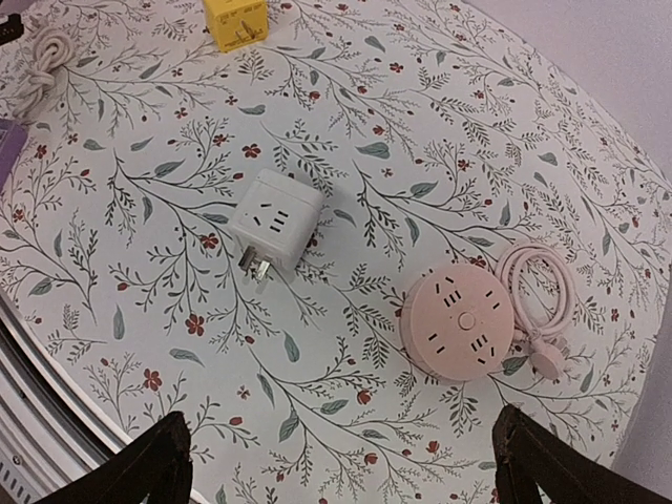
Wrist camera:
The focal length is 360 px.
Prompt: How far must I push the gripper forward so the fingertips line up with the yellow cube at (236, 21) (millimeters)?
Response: approx. 335 mm

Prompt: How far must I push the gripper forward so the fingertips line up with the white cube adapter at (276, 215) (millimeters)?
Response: approx. 180 mm

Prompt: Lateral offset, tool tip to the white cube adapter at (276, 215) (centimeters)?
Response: 4.4 cm to the left

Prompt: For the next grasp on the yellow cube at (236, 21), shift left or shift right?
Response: left

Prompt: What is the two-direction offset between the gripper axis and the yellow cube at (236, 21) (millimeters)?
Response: 108 mm to the left; 177 mm up

